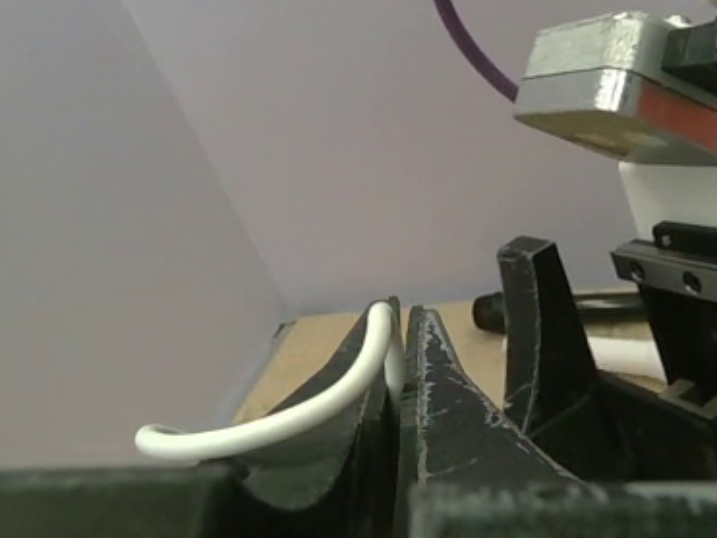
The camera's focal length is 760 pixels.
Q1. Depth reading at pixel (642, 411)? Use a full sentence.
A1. From the look of it, pixel (642, 411) is 21.6 cm from the camera.

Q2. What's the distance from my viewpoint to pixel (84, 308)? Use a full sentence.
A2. From the look of it, pixel (84, 308) is 85.9 cm from the camera.

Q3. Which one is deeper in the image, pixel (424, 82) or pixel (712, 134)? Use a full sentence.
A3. In terms of distance to the camera, between pixel (712, 134) and pixel (424, 82) the larger belongs to pixel (424, 82).

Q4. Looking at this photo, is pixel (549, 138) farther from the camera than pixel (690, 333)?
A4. Yes

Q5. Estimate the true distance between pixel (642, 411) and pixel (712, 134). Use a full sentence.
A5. The distance from pixel (642, 411) to pixel (712, 134) is 9.2 cm.

